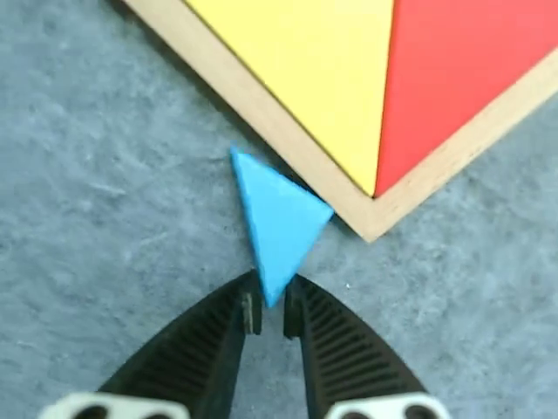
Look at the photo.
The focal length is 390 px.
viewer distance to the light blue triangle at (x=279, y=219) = 0.108 m
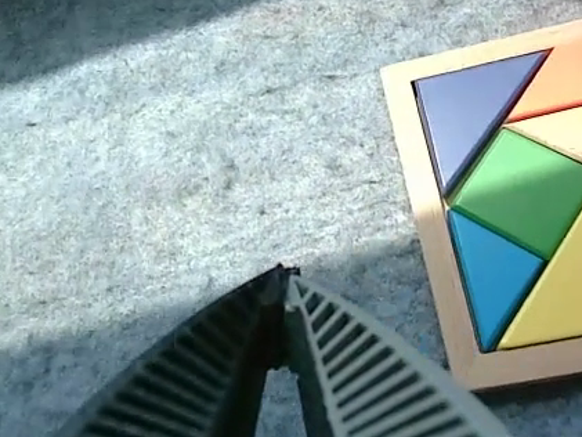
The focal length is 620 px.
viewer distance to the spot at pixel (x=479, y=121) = 0.225 m
